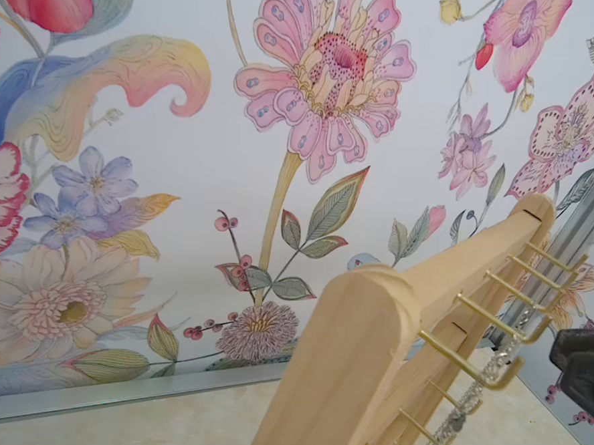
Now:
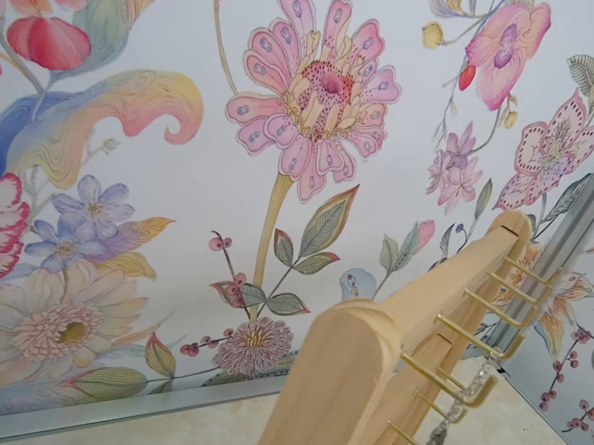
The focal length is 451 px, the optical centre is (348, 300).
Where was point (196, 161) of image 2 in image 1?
[202, 135]
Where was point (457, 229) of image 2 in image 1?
[468, 216]
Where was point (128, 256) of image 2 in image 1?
[131, 233]
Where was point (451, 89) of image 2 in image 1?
[467, 68]
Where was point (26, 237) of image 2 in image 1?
[25, 211]
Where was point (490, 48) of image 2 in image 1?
[509, 25]
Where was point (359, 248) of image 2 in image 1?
[368, 232]
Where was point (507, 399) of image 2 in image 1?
[514, 391]
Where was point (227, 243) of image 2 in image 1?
[233, 223]
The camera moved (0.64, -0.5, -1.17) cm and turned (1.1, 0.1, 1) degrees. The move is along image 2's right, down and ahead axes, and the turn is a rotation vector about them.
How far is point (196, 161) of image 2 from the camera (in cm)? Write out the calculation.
Match in image 1: (202, 135)
Lens distortion: small, but non-square pixels can throw off triangulation
Depth by eye ≈ 33.1 cm
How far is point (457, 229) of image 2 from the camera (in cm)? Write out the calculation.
Match in image 1: (468, 216)
Lens distortion: small
With the camera's turn undone = (468, 216) rotated by (-1.1, -0.1, -1) degrees = (465, 223)
Disparity in x = 465 - 457 = 8 px, too small to triangulate
Depth by eye ≈ 56.2 cm
